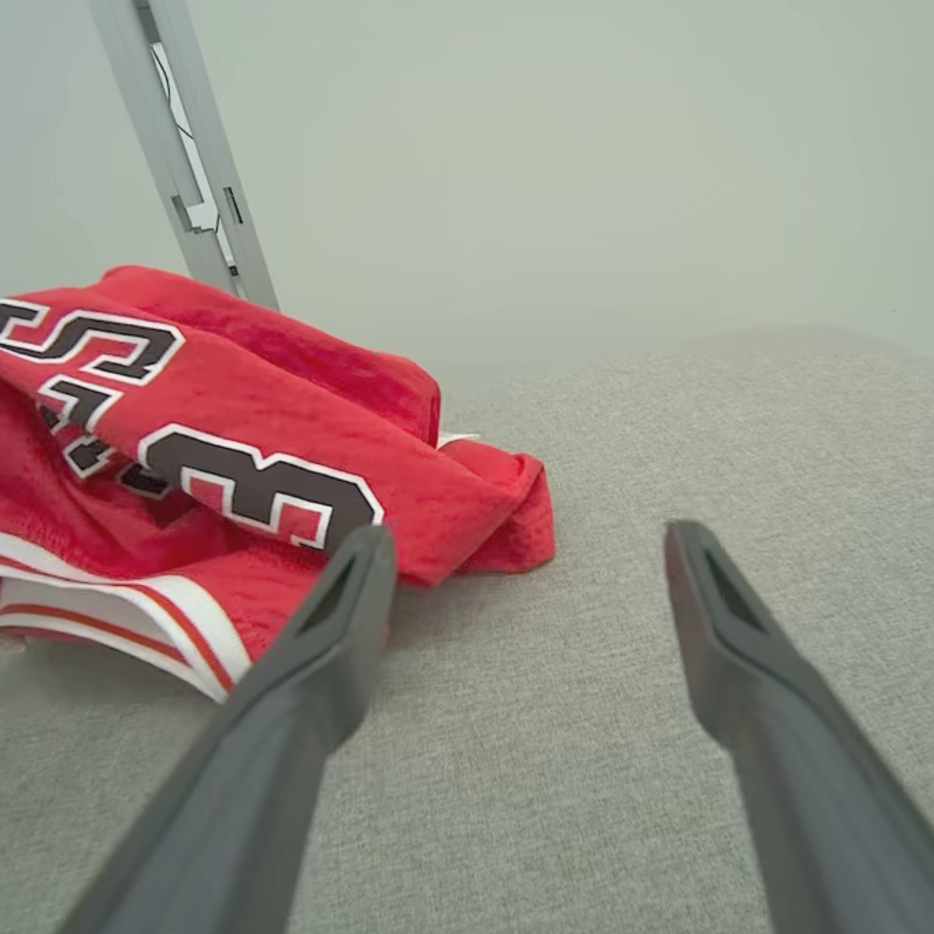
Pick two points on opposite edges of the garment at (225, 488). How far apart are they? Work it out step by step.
Real span ≈ 13.5 cm
Endpoints: (179, 677), (270, 311)
Span in pixels = √((270 − 179)² + (677 − 311)²) = 377 px
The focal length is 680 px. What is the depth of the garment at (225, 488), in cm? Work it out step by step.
Depth = focal length × real span ÷ span in pixels = 680 × 13.5 ÷ 377 = 24.4 cm
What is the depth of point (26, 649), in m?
0.29
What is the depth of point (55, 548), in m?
0.23
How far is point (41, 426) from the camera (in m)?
0.24
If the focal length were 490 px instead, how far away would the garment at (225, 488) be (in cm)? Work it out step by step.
Depth = focal length × real span ÷ span in pixels = 490 × 13.5 ÷ 377 = 17.5 cm
